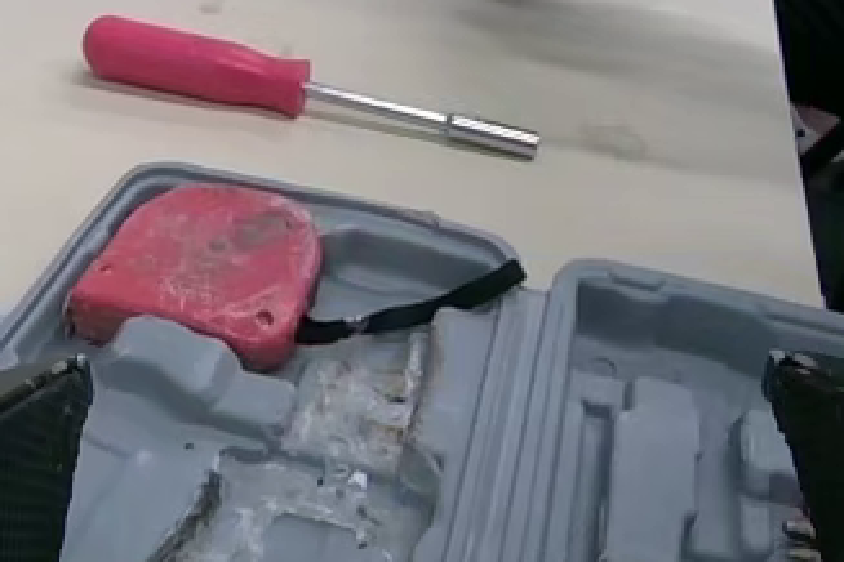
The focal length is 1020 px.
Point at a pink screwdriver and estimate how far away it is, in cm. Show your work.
Pixel: (135, 55)
Edge pixels: (84, 42), (538, 140)
Apparent size = sqrt((538 - 84)^2 + (140 - 42)^2) = 464 px
Actual size ≈ 17.2 cm
Depth = focal length * actual size / apparent size = 1020 * 17.2 / 464 = 37.8 cm
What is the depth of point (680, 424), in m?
0.243
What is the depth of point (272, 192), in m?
0.301
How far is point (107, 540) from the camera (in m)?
0.208
